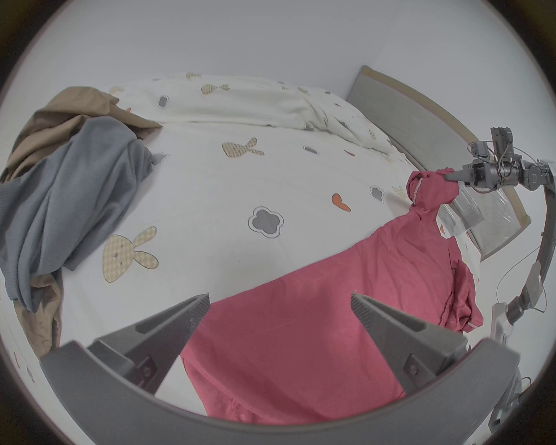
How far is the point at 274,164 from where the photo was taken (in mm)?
275

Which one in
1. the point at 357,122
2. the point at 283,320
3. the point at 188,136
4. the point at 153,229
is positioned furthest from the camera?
the point at 357,122

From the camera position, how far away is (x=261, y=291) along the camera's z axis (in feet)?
0.467

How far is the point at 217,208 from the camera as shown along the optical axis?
0.189 metres

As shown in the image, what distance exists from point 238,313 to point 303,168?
26.9cm

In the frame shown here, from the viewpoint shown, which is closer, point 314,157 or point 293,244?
point 293,244

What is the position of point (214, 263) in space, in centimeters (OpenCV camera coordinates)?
(-6.7, 4.3, 15.0)

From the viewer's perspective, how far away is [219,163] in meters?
0.242

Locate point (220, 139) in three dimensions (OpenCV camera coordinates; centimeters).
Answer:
(-12.2, -17.8, 28.5)

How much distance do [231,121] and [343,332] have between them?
48.5 cm

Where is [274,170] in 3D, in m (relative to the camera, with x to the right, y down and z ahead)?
(-0.005, -0.096, 0.265)

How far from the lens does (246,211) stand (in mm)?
198

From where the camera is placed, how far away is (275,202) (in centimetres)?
22.0

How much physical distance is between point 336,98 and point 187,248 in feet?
3.430

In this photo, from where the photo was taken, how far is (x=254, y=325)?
0.394ft

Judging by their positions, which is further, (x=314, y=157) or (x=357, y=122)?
(x=357, y=122)

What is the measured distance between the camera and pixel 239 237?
0.175 m

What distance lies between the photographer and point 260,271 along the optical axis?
0.519 ft

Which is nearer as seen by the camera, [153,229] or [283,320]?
[283,320]

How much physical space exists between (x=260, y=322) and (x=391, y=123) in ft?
4.264

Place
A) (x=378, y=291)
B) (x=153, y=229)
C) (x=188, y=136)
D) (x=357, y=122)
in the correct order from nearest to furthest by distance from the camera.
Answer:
(x=153, y=229), (x=378, y=291), (x=188, y=136), (x=357, y=122)

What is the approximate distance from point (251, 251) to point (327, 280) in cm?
9.5

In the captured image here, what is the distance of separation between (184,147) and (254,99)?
0.258 m
